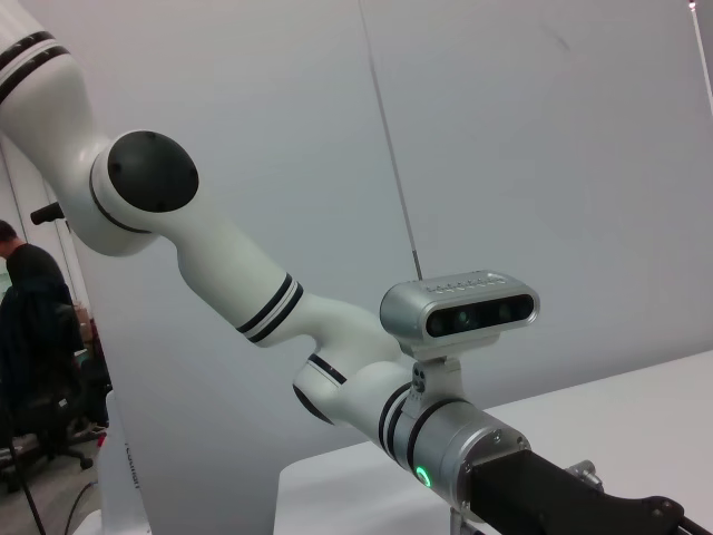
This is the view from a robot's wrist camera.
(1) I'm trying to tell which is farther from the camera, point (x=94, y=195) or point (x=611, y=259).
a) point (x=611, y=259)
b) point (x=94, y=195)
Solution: a)
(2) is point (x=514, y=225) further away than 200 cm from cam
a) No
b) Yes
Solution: a)
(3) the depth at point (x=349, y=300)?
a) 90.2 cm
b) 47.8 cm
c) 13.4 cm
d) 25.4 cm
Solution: a)
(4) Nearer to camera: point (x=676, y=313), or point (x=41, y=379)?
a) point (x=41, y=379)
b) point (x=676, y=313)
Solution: b)
